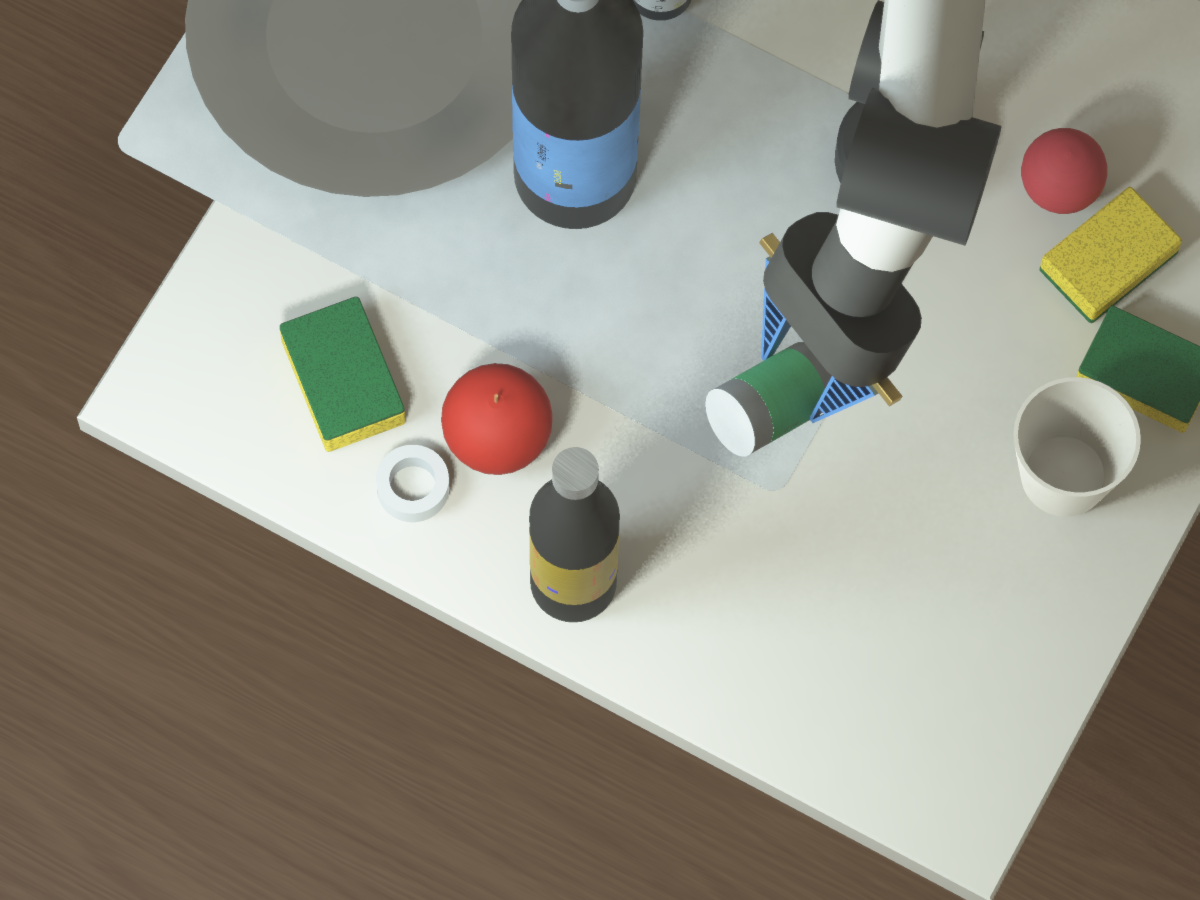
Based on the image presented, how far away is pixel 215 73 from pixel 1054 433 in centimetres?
65.0

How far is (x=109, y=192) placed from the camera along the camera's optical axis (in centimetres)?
392.3

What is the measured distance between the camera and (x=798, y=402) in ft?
8.686

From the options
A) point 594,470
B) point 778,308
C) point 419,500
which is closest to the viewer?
point 778,308

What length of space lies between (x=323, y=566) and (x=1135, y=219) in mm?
976

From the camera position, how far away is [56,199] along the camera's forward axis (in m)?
3.920

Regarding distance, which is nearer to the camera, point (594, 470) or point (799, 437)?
point (594, 470)

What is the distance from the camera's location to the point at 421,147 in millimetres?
3125

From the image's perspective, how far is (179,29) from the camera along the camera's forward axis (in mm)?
3978

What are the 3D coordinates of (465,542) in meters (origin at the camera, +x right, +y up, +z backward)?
(-0.093, -0.064, -3.036)

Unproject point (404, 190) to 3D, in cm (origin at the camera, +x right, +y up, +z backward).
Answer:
(-13.8, 18.4, -310.2)

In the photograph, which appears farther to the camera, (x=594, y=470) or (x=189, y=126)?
(x=189, y=126)

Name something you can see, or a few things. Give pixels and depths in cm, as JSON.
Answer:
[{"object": "bottle", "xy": [767, 400], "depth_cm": 263.6}, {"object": "sponge", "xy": [342, 374], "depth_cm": 304.5}]

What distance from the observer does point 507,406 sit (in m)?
2.995

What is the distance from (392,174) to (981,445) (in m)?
0.459

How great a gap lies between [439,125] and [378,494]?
284 mm

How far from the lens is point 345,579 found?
12.472ft

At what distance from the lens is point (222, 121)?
3.119 metres
